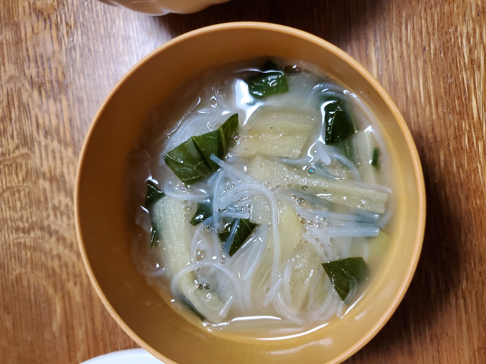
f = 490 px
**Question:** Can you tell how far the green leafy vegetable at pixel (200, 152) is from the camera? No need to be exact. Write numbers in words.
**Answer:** Sixteen centimetres.

